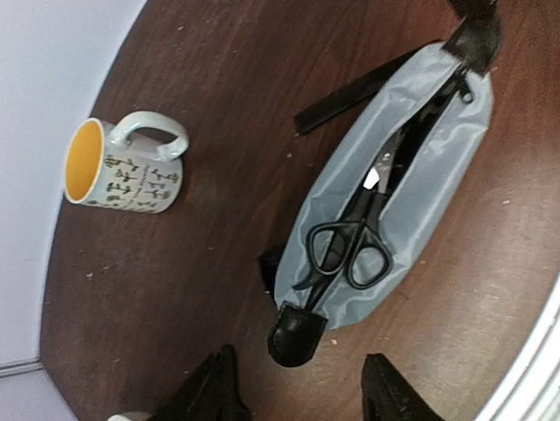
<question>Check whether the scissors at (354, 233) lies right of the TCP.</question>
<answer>Yes</answer>
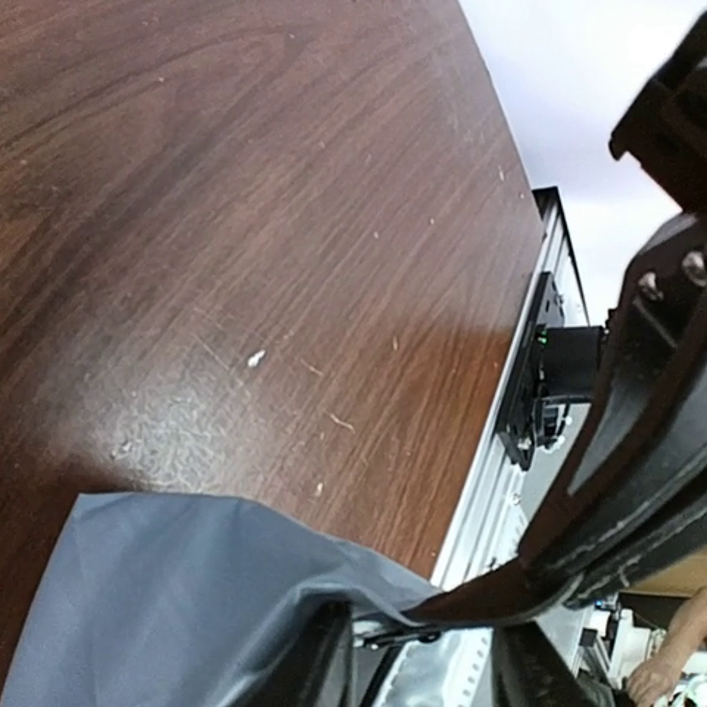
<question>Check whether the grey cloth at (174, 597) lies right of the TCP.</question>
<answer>No</answer>
